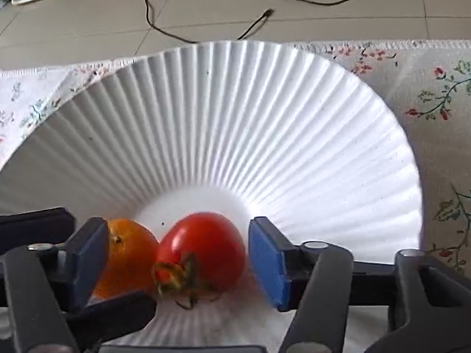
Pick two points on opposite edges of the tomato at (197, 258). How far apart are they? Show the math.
Real size ≈ 3.2 cm
Edge pixels: (179, 220), (214, 295)
Apparent size = √((214 − 179)² + (295 − 220)²) = 83 px
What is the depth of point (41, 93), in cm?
33.4
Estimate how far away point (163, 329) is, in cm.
16.7
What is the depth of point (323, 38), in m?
0.754
